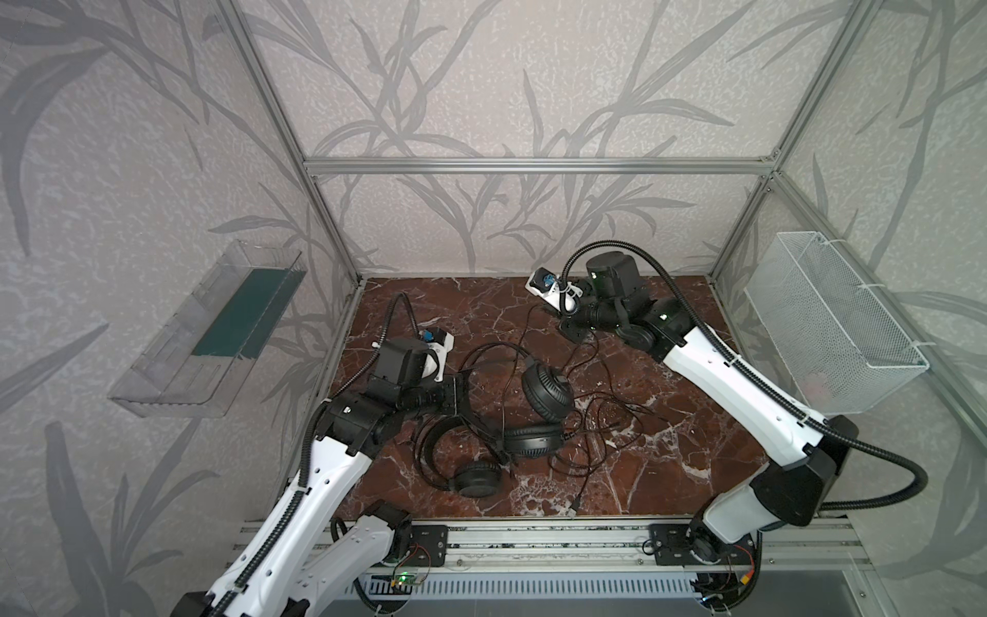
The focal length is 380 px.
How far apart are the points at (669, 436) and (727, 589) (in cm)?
29.5
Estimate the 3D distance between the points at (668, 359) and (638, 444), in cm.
46.1
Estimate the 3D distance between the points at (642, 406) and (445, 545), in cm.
54.3
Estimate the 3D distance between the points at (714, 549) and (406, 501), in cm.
60.1
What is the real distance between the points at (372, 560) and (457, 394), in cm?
29.2
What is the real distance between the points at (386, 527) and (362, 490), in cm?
23.0
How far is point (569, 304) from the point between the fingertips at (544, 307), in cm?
11.2
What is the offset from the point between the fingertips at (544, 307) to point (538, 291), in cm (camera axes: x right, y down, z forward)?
-1.6, -2.6, -11.4
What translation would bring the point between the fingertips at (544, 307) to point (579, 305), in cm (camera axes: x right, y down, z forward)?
5.1, -0.4, -10.9
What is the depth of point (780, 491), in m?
0.447
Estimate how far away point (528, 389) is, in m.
0.602
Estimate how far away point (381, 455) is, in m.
0.874
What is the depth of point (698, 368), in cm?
48.0
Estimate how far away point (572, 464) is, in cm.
85.7
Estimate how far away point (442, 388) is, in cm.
62.8
